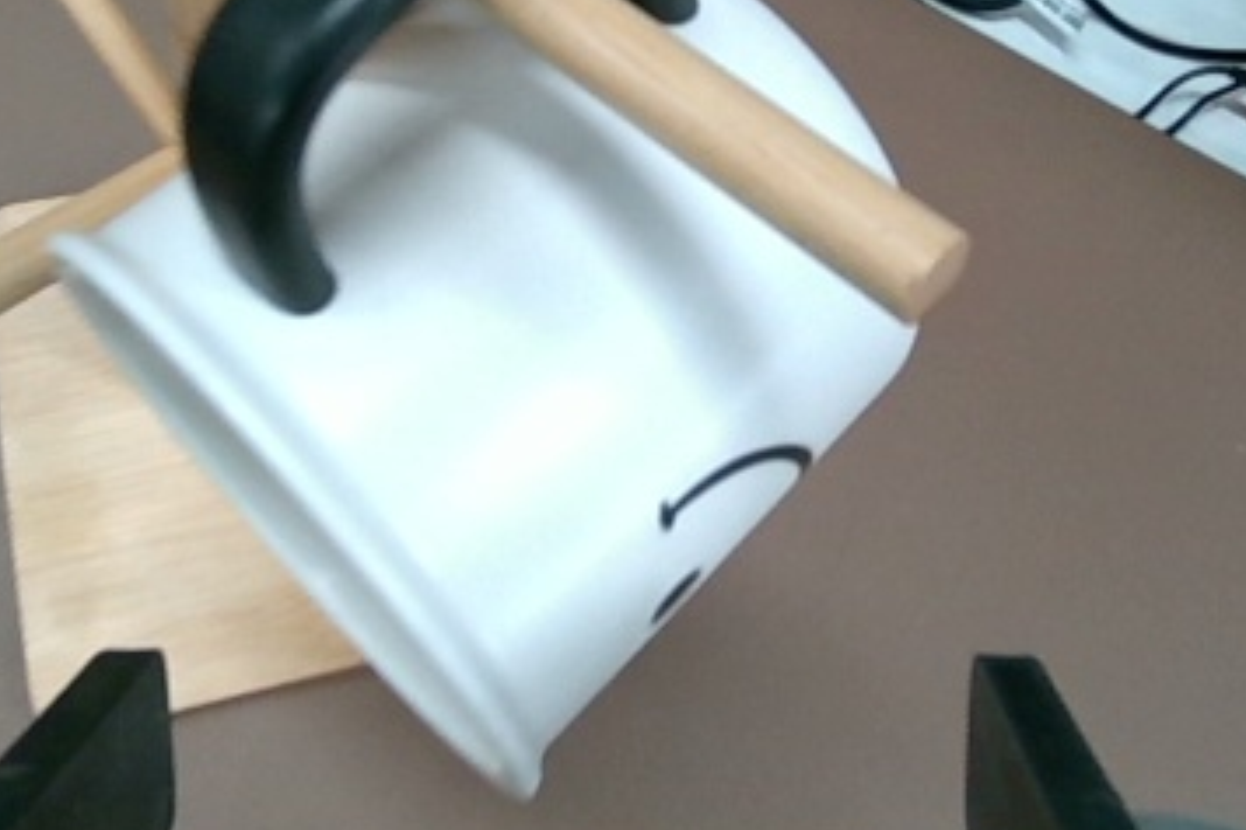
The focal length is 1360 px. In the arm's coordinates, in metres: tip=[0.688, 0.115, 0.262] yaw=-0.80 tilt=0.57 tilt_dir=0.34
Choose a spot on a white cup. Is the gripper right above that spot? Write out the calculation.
White cup: at (568, 376)
Spot straight below the gripper: (568, 731)
Error right in the image ≈ -0.005 m
Error up in the image ≈ 0.037 m
Image right, in the arm's axes = (cos(yaw), sin(yaw)) = (cos(-0.80), sin(-0.80)) = (0.697, -0.717)
Image up, in the arm's axes = (-sin(yaw), cos(yaw)) = (0.717, 0.697)
Move = error right × image right + error up × image up = -0.005 × (0.697, -0.717) + 0.037 × (0.717, 0.697) = (0.023, 0.029) m
Goal = tip + move = (0.688, 0.115) + (0.023, 0.029) = (0.711, 0.144) m
Distance to move = √(0.023² + 0.029²) = 0.037 m
Lined up (within 0.02 m)? 0.037 ≥ 0.02, so no
